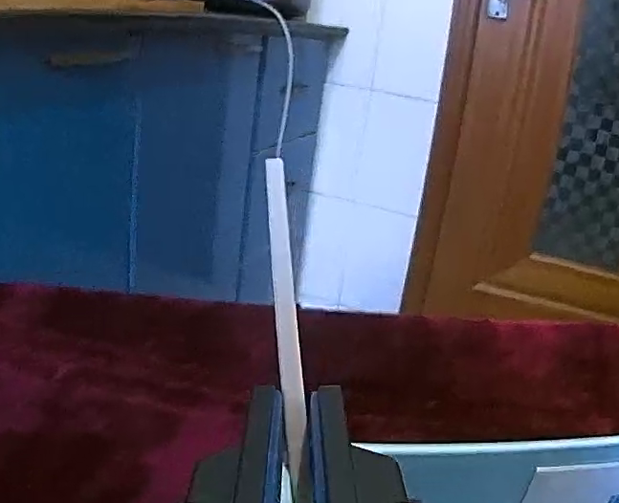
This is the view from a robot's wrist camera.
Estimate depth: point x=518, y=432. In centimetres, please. 31.7
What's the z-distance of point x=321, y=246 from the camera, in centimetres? 161.5
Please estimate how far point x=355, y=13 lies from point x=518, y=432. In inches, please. 50.2
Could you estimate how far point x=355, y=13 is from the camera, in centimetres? 138.6
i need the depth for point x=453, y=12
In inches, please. 50.6
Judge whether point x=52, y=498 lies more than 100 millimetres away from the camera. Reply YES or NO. YES
